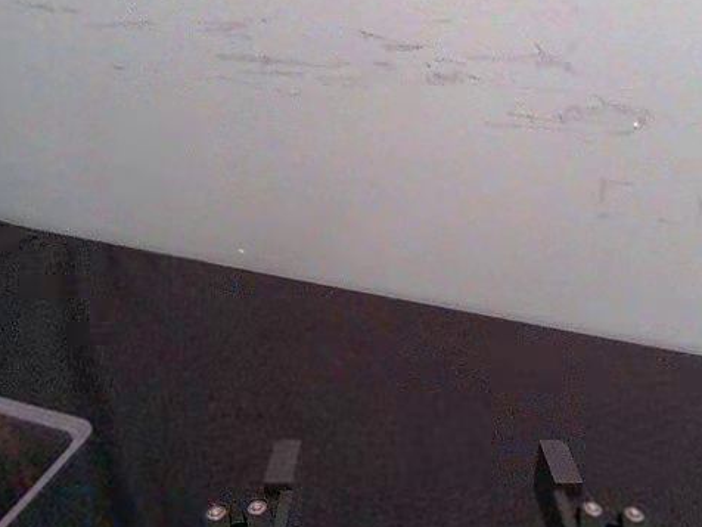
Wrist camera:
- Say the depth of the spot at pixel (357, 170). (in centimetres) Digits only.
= 41.1
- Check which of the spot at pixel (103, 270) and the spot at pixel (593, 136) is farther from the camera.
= spot at pixel (103, 270)
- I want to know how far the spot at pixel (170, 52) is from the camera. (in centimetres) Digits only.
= 40.6
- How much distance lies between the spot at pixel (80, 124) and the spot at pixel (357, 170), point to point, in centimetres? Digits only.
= 21.6
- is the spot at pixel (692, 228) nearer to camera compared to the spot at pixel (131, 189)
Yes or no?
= Yes.
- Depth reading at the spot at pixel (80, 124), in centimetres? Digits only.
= 45.3
